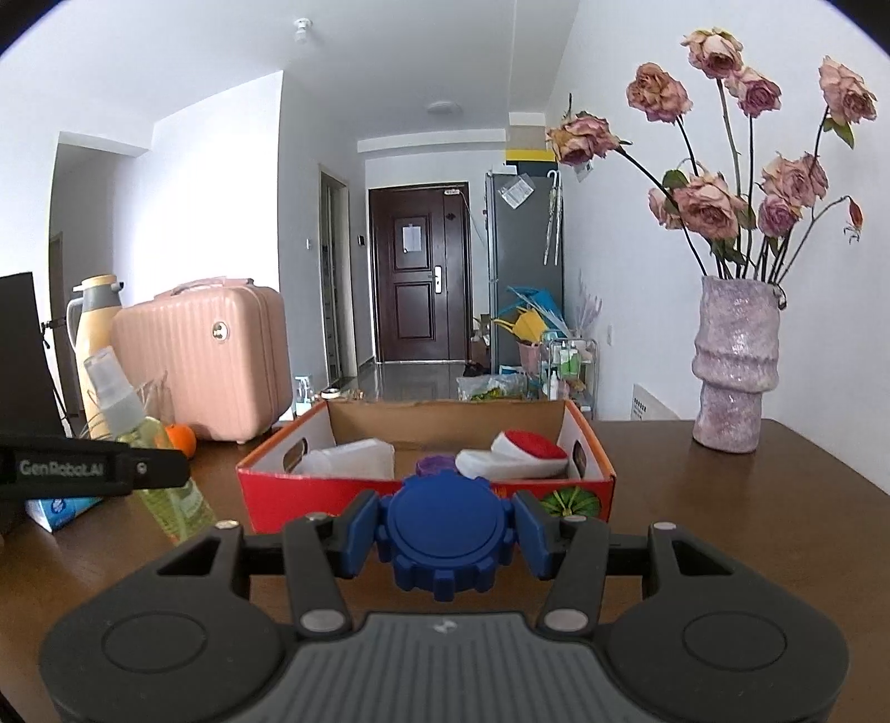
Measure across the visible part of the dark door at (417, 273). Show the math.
Physical size ≈ 110.6 cm
Edges: (374, 275), (468, 272)
Apparent size = √((468 − 374)² + (275 − 272)²) = 94 px
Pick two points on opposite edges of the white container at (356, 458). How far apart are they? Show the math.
Physical size ≈ 9.0 cm
Edges: (302, 457), (394, 460)
Apparent size = √((394 − 302)² + (460 − 457)²) = 92 px
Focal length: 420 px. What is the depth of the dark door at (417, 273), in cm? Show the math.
Depth = focal length × physical size / apparent size = 420 × 110.6 / 94 = 494.2 cm
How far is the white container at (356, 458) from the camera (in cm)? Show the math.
Depth = focal length × physical size / apparent size = 420 × 9.0 / 92 = 41.1 cm
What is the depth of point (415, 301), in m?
4.758
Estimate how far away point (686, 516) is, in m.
0.356
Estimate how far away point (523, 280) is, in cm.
294.7
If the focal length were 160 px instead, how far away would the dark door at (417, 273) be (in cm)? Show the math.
Depth = focal length × physical size / apparent size = 160 × 110.6 / 94 = 188.3 cm
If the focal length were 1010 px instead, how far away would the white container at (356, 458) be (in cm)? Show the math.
Depth = focal length × physical size / apparent size = 1010 × 9.0 / 92 = 98.8 cm
